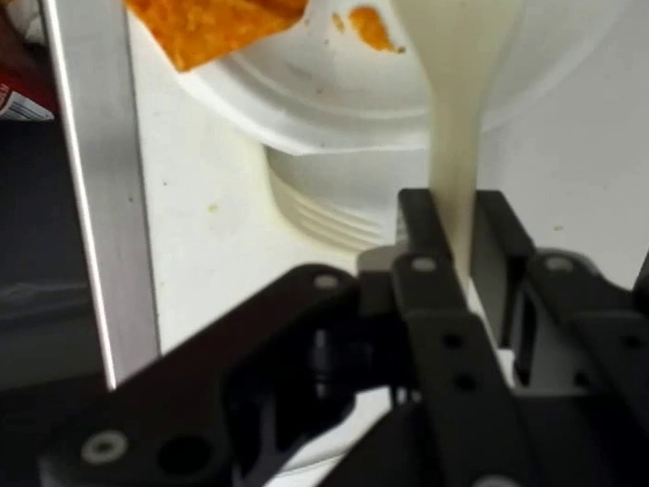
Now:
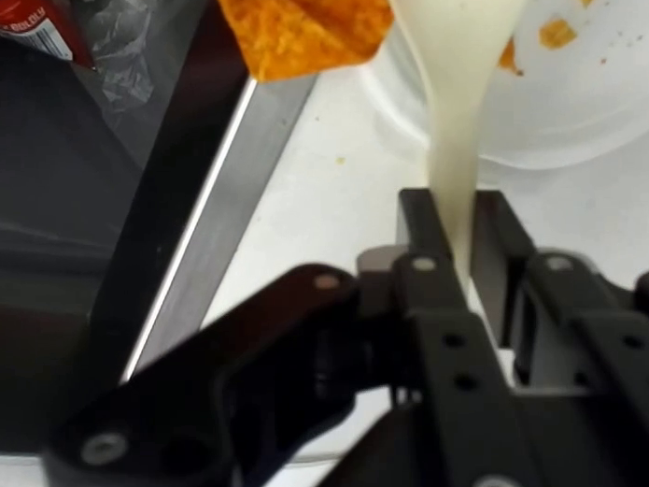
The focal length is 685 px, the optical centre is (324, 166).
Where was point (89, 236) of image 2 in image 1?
hidden
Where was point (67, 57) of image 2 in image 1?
[49, 117]
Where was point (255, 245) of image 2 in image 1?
[171, 305]
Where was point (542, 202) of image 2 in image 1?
hidden
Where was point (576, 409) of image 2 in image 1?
on the gripper
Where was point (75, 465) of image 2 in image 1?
on the gripper
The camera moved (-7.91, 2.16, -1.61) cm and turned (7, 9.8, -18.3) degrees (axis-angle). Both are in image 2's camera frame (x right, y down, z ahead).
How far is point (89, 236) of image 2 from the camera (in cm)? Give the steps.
Match in image 1: hidden, so can't triangulate
Estimated depth: about 42.9 cm
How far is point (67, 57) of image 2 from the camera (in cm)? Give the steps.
Match in image 1: (49, 117)
Lens distortion: small
With the camera's turn undone = (49, 117) rotated by (-7, -9.8, 18.3) degrees = (-74, 89)
Shift in x = -74 - 67 = -141 px
Pixels from centre = -74 - 324 = -398 px
Depth = (focal length * move right - pixels from centre * move ahead) / shift = (685 * (-7.91) - (-398) * (-1.61)) / (-141) = (-5418.35 - 640.78) / (-141) = -6059.13 / (-141) = 43.0 cm
